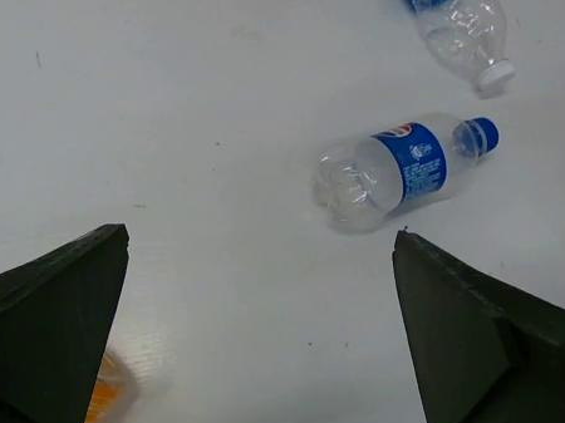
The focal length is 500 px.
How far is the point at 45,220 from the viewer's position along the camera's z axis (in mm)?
343

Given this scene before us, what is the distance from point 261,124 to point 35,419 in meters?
0.32

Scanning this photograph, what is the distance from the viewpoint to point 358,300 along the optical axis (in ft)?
1.19

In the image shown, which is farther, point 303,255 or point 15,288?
point 303,255

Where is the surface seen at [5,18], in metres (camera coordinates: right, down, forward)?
(-0.228, -0.159, 0.393)

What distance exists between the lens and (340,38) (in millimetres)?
448

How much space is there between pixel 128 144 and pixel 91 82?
2.54 inches

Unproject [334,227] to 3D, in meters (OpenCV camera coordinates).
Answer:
(0.040, 0.012, 0.380)

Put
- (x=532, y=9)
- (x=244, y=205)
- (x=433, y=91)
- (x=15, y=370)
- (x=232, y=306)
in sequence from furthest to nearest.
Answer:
(x=532, y=9) → (x=433, y=91) → (x=244, y=205) → (x=232, y=306) → (x=15, y=370)

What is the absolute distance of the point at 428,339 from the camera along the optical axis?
11.6cm

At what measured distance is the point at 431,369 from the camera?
11.5 centimetres

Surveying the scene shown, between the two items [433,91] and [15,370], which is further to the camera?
[433,91]

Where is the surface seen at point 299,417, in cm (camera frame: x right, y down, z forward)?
(1.1, 13.4, 32.9)

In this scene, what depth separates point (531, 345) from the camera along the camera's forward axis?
2.78 inches

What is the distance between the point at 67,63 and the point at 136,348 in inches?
9.11

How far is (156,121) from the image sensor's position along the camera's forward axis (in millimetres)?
385

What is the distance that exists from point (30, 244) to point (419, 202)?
0.961 ft

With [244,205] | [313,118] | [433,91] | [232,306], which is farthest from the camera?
[433,91]

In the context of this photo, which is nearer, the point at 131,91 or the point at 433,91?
the point at 131,91

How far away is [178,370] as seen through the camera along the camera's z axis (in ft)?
1.07

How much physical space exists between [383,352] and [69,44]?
1.127 ft

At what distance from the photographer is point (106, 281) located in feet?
0.44

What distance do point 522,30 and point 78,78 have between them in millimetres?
431
